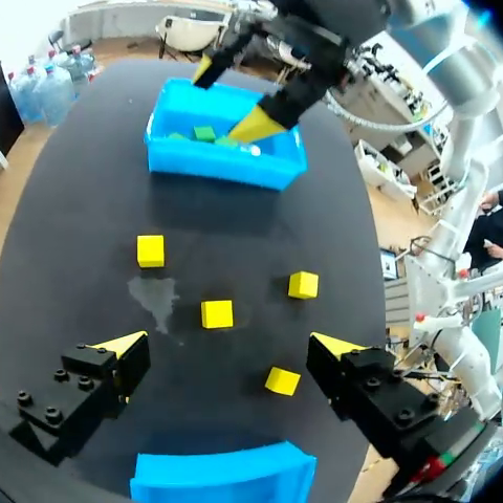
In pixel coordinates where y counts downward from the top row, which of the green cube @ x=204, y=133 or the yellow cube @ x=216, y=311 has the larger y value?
The yellow cube.
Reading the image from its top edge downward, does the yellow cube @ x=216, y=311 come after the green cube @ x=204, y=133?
Yes.
